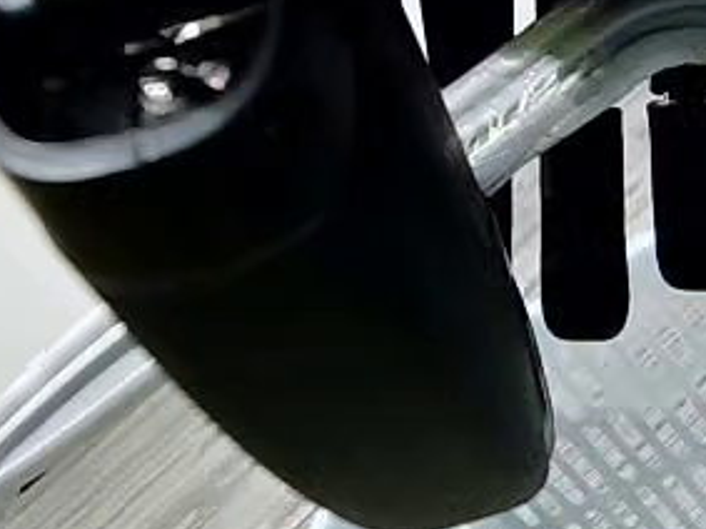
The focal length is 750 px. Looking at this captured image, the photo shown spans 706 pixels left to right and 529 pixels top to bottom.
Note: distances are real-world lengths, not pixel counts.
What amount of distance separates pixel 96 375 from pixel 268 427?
4.43 inches

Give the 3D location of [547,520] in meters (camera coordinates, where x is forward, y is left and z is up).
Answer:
(0.384, -0.099, -0.129)

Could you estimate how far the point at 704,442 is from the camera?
0.348m

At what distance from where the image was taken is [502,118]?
0.291 feet

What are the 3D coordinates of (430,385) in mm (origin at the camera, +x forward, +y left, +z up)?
(67, -7, -10)

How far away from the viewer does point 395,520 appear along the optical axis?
0.081 metres

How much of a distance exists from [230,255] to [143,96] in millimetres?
12

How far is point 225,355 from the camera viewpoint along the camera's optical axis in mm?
61

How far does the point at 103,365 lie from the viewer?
0.170m

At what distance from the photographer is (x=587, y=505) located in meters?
0.379

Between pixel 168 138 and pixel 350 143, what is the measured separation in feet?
0.037

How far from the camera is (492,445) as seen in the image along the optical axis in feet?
0.246

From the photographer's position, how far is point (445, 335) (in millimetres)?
64

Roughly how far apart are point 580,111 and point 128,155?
0.177 ft

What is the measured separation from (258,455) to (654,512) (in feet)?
1.164

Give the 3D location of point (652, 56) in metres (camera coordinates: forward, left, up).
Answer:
(0.079, -0.034, 0.024)

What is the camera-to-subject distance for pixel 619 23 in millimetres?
79
